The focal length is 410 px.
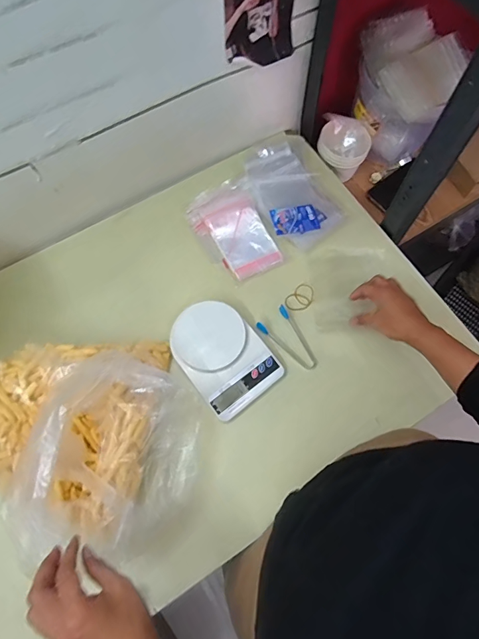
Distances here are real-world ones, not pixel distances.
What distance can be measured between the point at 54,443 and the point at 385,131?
2.801 ft

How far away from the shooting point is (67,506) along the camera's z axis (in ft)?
1.936

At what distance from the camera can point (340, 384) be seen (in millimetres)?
669

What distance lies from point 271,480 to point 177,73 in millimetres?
624

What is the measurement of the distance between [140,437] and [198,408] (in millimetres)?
92

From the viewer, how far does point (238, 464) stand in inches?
25.03

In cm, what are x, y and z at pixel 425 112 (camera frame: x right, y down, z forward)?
(33.0, -36.7, 69.3)

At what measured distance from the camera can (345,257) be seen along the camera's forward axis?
0.733m

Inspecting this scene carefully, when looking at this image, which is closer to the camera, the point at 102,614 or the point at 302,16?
the point at 102,614

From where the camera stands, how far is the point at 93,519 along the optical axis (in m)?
0.580

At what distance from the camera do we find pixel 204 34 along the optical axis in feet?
1.831

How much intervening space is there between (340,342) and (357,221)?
23.3 centimetres

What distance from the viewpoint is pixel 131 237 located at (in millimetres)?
739

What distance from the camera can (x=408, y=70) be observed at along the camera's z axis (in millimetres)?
692

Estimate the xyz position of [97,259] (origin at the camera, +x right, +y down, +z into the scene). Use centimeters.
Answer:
(-25.2, -10.7, 73.0)

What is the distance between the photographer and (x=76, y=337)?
2.341ft

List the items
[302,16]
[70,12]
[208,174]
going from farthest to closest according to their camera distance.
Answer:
[208,174]
[302,16]
[70,12]

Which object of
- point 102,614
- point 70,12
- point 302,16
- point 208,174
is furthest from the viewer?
point 208,174

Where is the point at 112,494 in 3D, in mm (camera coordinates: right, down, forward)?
(-170, 233, 570)

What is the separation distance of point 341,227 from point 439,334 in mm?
276

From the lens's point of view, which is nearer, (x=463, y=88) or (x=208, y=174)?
(x=463, y=88)

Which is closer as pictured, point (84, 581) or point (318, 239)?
point (84, 581)

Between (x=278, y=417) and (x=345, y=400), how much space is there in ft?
0.366
